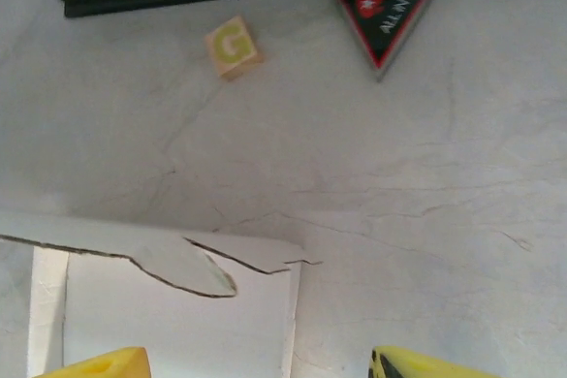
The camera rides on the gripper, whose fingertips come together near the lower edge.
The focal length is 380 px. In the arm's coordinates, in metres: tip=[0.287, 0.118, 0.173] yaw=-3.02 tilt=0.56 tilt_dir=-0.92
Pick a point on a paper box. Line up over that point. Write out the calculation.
Paper box: pixel (205, 299)
Going straight down, the gripper lands at: (331, 281)
Gap right in the picture ≈ -0.090 m
Gap up in the picture ≈ -0.016 m
Picture right, in the arm's axes = (cos(yaw), sin(yaw)) = (cos(-3.02), sin(-3.02)) = (-0.993, -0.121)
Picture up, in the arm's axes = (-sin(yaw), cos(yaw)) = (0.121, -0.993)
Move = gap right × picture right + gap up × picture up = -0.090 × (-0.993, -0.121) + (-0.016) × (0.121, -0.993) = (0.087, 0.027) m
Target = tip + move = (0.287, 0.118) + (0.087, 0.027) = (0.374, 0.145) m
Length of the move = √(0.087² + 0.027²) = 0.091 m
Already lined up (within 0.02 m)? 0.091 ≥ 0.02, so no
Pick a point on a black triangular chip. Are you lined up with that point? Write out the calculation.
Black triangular chip: pixel (383, 15)
Going straight down, the gripper lands at: (331, 281)
Gap right in the picture ≈ 0.035 m
Gap up in the picture ≈ 0.159 m
Picture right, in the arm's axes = (cos(yaw), sin(yaw)) = (cos(-3.02), sin(-3.02)) = (-0.993, -0.121)
Picture up, in the arm's axes = (-sin(yaw), cos(yaw)) = (0.121, -0.993)
Move = gap right × picture right + gap up × picture up = 0.035 × (-0.993, -0.121) + 0.159 × (0.121, -0.993) = (-0.016, -0.162) m
Target = tip + move = (0.287, 0.118) + (-0.016, -0.162) = (0.271, -0.044) m
Length of the move = √((-0.016)² + (-0.162)²) = 0.163 m
Lined up (within 0.02 m)? 0.163 ≥ 0.02, so no
